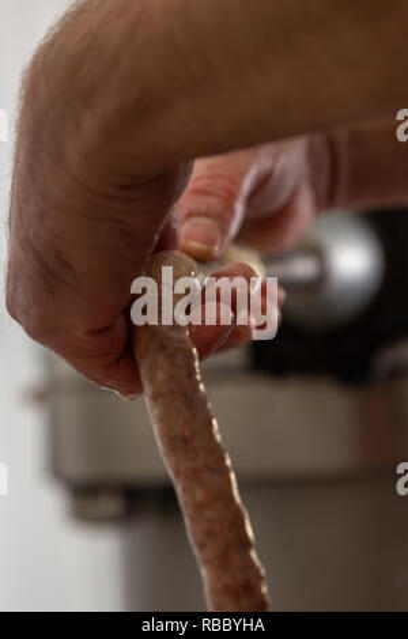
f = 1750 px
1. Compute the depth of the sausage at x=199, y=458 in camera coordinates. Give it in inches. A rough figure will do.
~28 in.
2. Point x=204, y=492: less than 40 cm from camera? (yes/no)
No.
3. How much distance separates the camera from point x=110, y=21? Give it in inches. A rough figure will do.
~27 in.
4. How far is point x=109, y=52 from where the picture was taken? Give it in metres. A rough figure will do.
~0.67 m.
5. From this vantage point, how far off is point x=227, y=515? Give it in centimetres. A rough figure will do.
~71 cm.
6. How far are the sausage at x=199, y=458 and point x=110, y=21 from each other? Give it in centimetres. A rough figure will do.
~18 cm.
